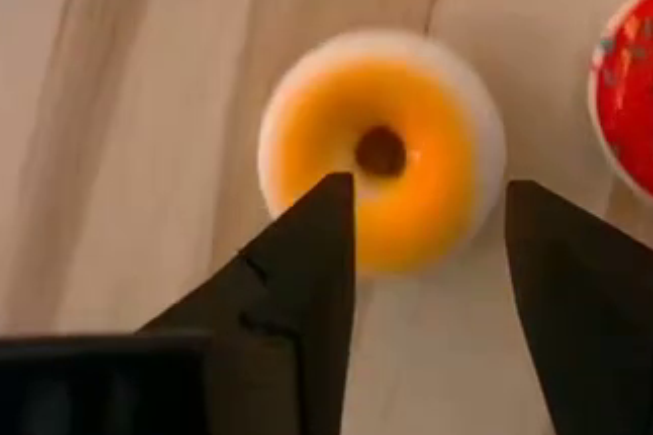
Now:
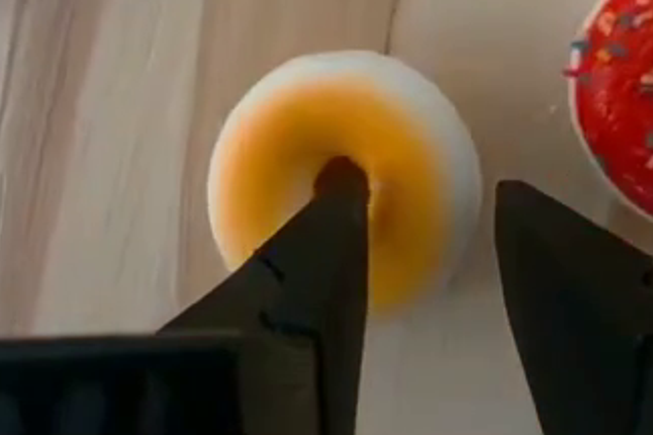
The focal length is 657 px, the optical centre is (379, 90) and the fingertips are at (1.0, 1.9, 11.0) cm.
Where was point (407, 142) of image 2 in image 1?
[440, 117]
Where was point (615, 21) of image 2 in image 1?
[639, 27]
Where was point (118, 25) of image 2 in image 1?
out of view
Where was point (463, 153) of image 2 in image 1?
[490, 129]
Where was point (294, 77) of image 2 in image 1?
[341, 53]
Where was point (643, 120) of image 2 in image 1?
out of view
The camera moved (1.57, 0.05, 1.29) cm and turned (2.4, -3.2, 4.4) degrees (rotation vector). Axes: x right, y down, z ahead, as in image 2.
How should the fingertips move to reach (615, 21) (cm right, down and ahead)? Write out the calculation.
Match in image 1: (639, 27)
Lens distortion: small
Without the rotation = (639, 27) rotated by (-2.4, 3.2, -4.4) degrees = (677, 32)
Parallax in x = 677 − 615 = 62 px
Pixels from centre = 677 − 379 = 298 px
Depth = (focal length × move right − pixels from centre × move ahead) / parallax = (657 × 1.57 − 298 × 1.29) / 62 = (1031.49 − 384.42) / 62 = 647.07 / 62 = 10.4 cm
Right of the camera = (x − centre x) × depth / focal length = (615 − 379) × 10.4 / 657 = 3.7 cm
Down from the camera = (y − centre y) × depth / focal length = (21 − 90) × 10.4 / 657 = -1.1 cm
Offset = (right, down, depth) − fingertips = (3.7, -1.1, 10.4) − (1.0, 1.9, 11.0) = (2.7, -3.0, -0.6) cm
Between the fingers? no
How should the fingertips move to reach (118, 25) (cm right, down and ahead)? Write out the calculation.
Match in image 1: out of view, so can't triangulate
Depth ≈ 13.9 cm
Right of the camera = (x − centre x) × depth / focal length = (118 − 379) × 13.9 / 657 = -5.5 cm
Down from the camera = (y − centre y) × depth / focal length = (25 − 90) × 13.9 / 657 = -1.4 cm
Offset = (right, down, depth) − fingertips = (-5.5, -1.4, 13.9) − (1.0, 1.9, 11.0) = (-6.5, -3.3, 2.9) cm
Between the fingers? no
